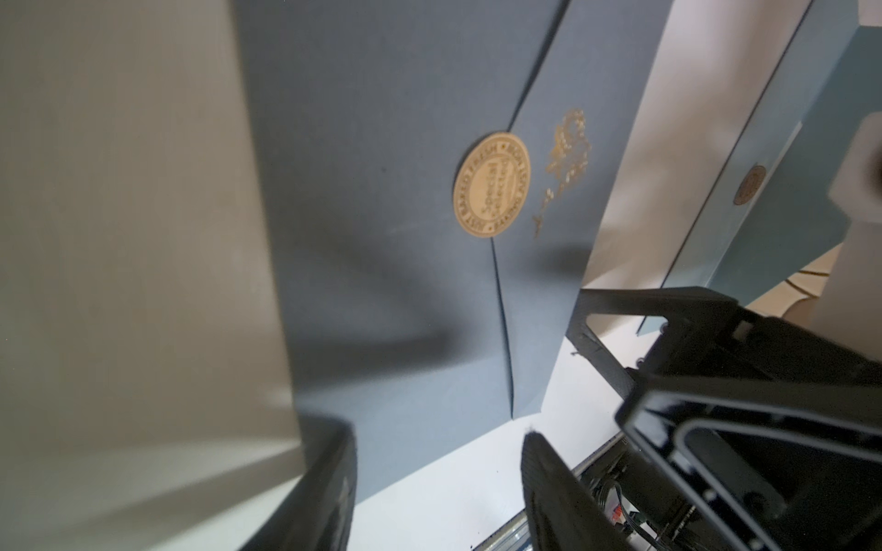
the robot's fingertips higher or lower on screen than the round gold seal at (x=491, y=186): Lower.
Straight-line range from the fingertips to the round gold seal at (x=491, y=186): 75 millimetres.
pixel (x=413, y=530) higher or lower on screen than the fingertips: Lower.
